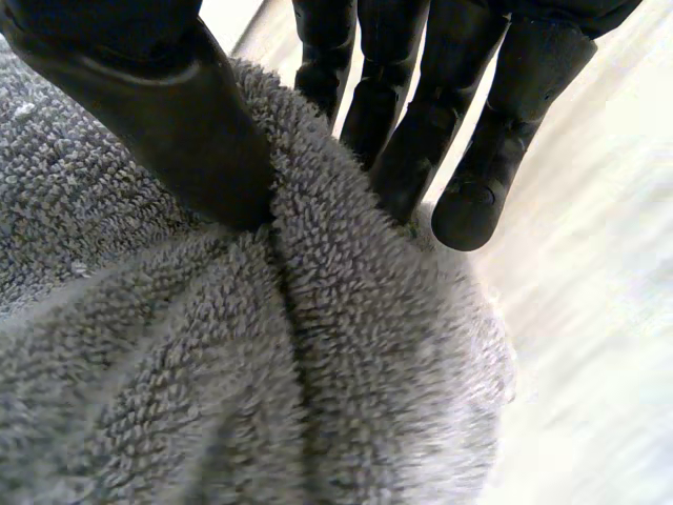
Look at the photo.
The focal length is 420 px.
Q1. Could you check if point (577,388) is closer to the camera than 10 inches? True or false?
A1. false

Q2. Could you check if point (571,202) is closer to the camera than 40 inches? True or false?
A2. true

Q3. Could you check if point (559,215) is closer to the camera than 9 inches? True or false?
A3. false

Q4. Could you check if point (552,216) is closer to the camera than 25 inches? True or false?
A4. true

